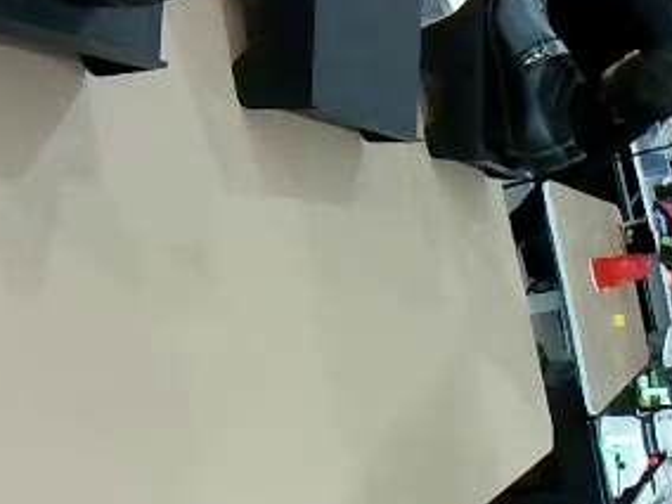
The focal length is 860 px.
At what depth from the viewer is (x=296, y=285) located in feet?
2.45

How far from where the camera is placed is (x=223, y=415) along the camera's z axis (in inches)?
23.15

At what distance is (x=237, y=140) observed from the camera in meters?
0.71

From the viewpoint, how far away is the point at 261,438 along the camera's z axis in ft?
2.04

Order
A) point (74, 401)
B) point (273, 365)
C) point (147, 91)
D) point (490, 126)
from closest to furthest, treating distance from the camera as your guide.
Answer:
1. point (74, 401)
2. point (147, 91)
3. point (273, 365)
4. point (490, 126)

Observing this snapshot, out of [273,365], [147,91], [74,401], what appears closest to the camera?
[74,401]

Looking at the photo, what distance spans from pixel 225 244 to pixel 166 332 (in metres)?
0.12

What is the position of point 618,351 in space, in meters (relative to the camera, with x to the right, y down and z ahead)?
(0.818, 0.279, 2.379)

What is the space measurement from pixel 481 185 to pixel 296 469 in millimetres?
689

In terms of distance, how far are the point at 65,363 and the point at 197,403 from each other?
13.0cm

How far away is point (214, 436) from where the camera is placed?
1.865 ft

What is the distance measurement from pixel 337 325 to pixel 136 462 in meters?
0.34

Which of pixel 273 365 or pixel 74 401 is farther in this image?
pixel 273 365

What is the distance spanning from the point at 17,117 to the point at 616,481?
1.92 metres

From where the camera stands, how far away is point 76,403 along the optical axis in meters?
0.45

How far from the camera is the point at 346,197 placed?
89.9cm

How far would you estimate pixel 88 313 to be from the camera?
1.589 feet

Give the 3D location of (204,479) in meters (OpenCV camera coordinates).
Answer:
(-0.087, 0.147, 0.543)

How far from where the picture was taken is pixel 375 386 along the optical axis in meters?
0.85

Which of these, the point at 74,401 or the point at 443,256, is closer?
the point at 74,401

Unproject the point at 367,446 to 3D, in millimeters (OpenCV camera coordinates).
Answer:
(30, 182, 794)

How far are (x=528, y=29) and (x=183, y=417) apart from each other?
0.72 meters
